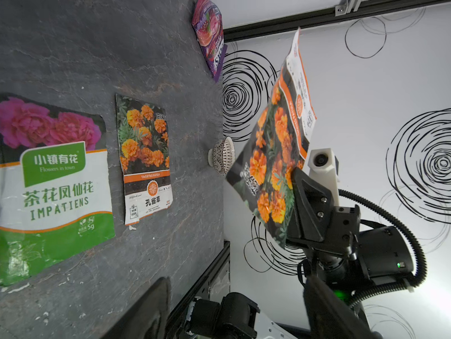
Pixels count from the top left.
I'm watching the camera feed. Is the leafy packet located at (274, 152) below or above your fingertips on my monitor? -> above
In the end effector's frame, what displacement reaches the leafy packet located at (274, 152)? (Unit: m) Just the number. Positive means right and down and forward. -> +0.034, -0.026, +0.095
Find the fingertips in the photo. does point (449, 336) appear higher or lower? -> lower
